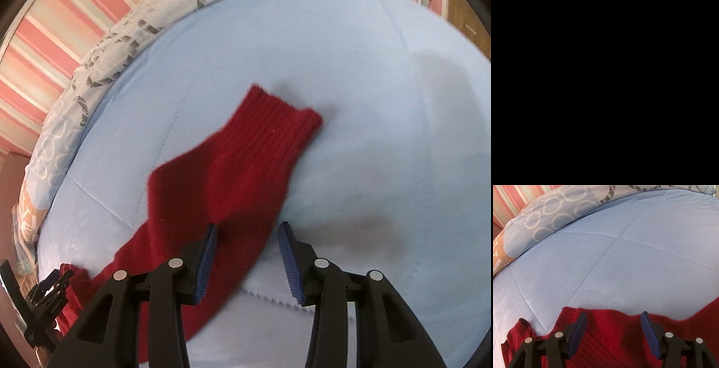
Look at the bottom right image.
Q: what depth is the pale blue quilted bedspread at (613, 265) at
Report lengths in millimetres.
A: 195 mm.
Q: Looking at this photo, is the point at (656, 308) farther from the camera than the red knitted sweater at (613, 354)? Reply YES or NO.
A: YES.
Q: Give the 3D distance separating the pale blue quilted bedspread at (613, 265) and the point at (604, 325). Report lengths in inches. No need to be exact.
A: 4 in.
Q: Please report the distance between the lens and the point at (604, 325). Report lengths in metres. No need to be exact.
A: 0.13 m.
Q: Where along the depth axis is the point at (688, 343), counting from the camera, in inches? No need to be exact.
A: 2 in.
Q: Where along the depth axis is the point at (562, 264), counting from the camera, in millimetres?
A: 244 mm.
